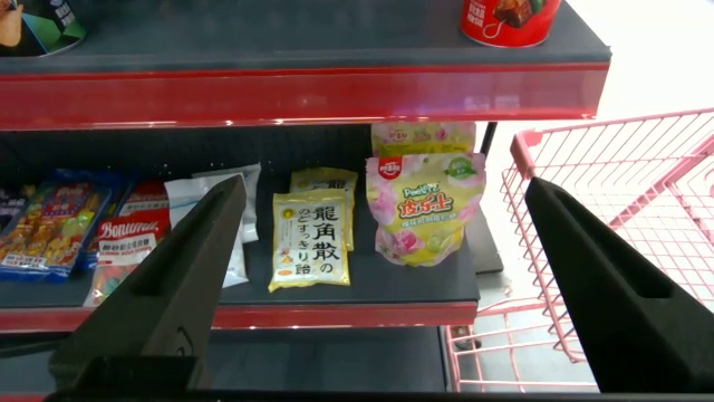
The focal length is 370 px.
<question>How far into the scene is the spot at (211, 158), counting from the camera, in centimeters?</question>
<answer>Around 73.7 centimeters</answer>
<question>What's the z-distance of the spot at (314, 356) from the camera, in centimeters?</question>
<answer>Around 90.2 centimeters</answer>
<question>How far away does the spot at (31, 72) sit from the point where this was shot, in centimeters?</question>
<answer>Around 26.1 centimeters</answer>
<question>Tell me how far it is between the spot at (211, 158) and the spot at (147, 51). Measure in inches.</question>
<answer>Around 19.0 inches</answer>
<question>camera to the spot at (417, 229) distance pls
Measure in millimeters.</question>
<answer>Around 580 millimeters</answer>
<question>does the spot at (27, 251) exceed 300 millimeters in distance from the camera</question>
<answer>Yes</answer>
